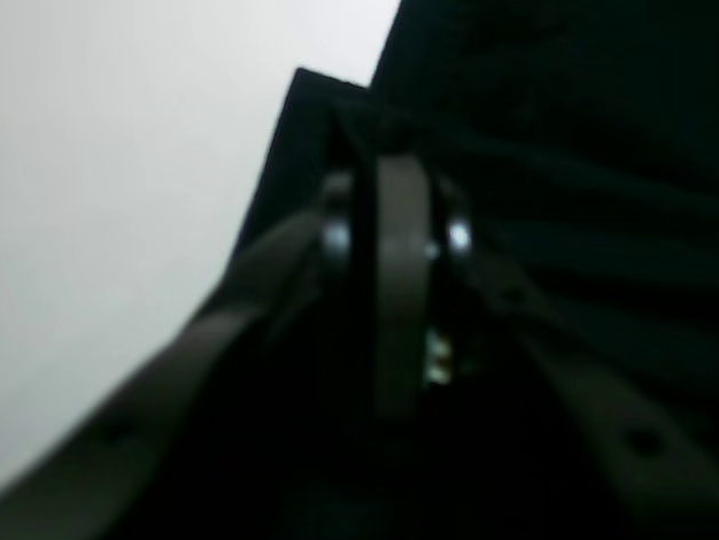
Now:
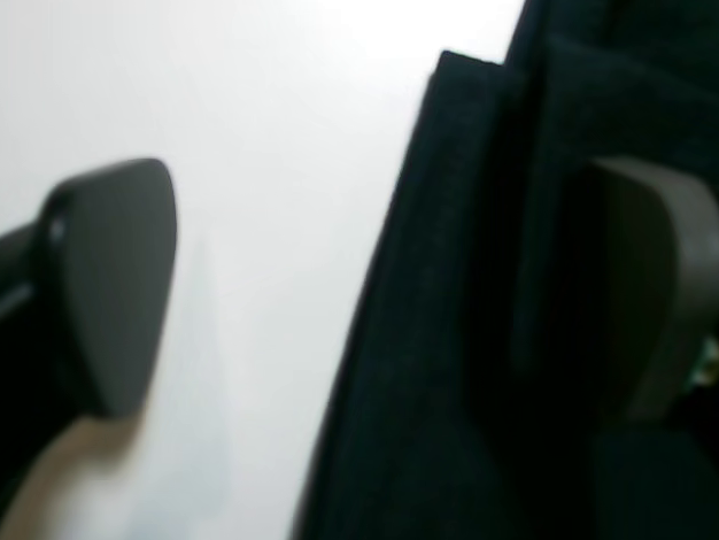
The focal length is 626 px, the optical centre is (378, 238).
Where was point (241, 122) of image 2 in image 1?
[75, 237]
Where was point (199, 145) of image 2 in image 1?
[31, 263]
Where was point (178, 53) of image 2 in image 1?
[11, 167]
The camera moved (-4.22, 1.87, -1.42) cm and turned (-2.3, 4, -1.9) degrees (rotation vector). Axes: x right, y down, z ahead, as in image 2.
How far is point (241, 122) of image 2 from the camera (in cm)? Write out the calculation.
Match in image 1: (75, 237)
Lens distortion: small
Without the rotation = (75, 237) rotated by (2.3, -4, 1.9) degrees = (19, 200)
Parallax in x = 19 − 241 = -222 px
Pixels from centre = 19 − 378 = -359 px
Depth = (focal length × move right − pixels from centre × move ahead) ÷ parallax = (626 × (-4.22) − (-359) × (-1.42)) ÷ (-222) = (-2641.72 − 509.78) ÷ (-222) = -3151.5 ÷ (-222) = 14.2 cm
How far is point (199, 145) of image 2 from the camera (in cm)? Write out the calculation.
Match in image 1: (31, 263)
Lens distortion: small
Without the rotation = (31, 263) rotated by (2.3, -4, 1.9) degrees = (-29, 226)
Parallax in x = -29 − 199 = -228 px
Pixels from centre = -29 − 378 = -407 px
Depth = (focal length × move right − pixels from centre × move ahead) ÷ parallax = (626 × (-4.22) − (-407) × (-1.42)) ÷ (-228) = (-2641.72 − 577.94) ÷ (-228) = -3219.66 ÷ (-228) = 14.1 cm
